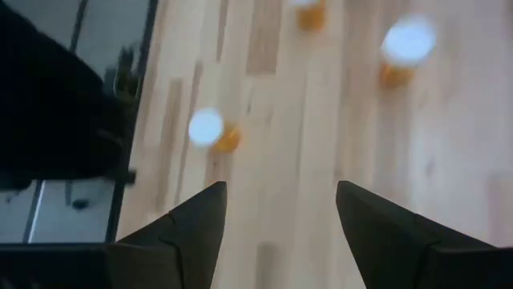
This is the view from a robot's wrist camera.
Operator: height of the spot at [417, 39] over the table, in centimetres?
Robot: Its height is 6.6 centimeters.
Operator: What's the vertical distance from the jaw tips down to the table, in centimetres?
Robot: I'd estimate 22.2 centimeters.
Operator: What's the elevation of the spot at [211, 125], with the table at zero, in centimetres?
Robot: Its height is 7.1 centimeters.
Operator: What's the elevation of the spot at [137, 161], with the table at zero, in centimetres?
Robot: Its height is 0.0 centimeters.
